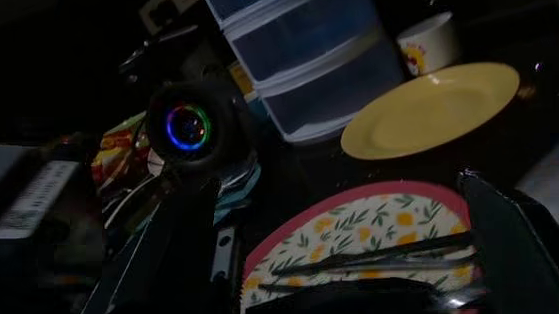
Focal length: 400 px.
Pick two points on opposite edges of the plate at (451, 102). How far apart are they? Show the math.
Real span: about 21.1 cm
Edges: (341, 142), (518, 79)
Apparent span = sqrt((518 - 341)^2 + (142 - 79)^2) = 188 px
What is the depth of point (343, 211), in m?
0.374
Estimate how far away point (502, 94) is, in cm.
42.7
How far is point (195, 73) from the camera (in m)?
0.806
